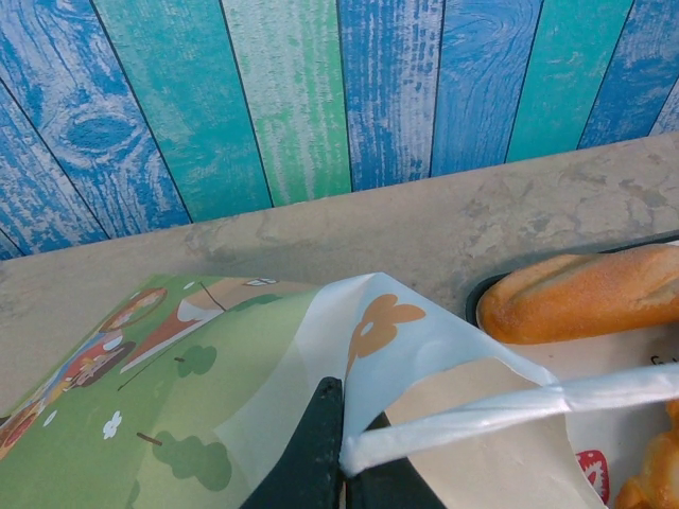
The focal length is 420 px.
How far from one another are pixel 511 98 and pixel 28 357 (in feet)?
1.747

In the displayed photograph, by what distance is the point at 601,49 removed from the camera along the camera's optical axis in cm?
42.0

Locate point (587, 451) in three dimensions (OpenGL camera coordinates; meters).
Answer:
(0.164, -0.131, -0.274)

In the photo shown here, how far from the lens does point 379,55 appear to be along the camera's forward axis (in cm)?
38.4

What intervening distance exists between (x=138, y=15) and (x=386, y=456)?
38.3 centimetres

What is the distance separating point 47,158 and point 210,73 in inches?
7.10

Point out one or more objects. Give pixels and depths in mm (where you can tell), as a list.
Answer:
- white handle strap (510, 408)
- green printed sheet (159, 392): 182 mm

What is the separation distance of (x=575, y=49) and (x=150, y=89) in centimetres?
41.5

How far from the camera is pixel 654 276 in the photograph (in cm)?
29.9

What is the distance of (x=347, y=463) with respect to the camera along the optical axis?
62 millimetres

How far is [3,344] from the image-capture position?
1.217 feet

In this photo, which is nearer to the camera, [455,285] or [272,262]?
[455,285]

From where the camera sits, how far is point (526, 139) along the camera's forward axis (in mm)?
483

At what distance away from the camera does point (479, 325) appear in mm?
331

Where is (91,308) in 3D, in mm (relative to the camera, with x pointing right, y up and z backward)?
(-237, -50, -390)

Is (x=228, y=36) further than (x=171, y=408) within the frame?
Yes

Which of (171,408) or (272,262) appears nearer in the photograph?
(171,408)

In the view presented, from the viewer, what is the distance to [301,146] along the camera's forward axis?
17.21 inches
